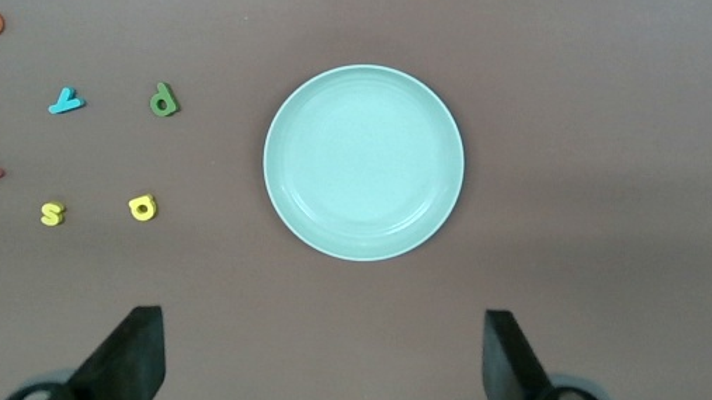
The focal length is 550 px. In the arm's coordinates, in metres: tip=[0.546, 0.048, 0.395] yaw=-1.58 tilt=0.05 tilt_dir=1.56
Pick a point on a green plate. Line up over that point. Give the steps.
Green plate: at (363, 149)
Going straight down, the gripper lands at: (368, 138)
Gap right in the picture ~ -0.005 m
Gap up in the picture ~ -0.011 m
Picture right, in the arm's axes = (cos(yaw), sin(yaw)) = (cos(-1.58), sin(-1.58)) = (-0.009, -1.000)
Picture up, in the arm's axes = (-sin(yaw), cos(yaw)) = (1.000, -0.009)
Move = gap right * picture right + gap up * picture up = -0.005 * (-0.009, -1.000) + (-0.011) * (1.000, -0.009) = (-0.011, 0.005) m
New position = tip + move = (0.546, 0.048) + (-0.011, 0.005) = (0.535, 0.053) m
Length of the move = sqrt((-0.011)**2 + 0.005**2) = 0.012 m
Lined up already (within 0.02 m)? 0.012 < 0.02, so yes
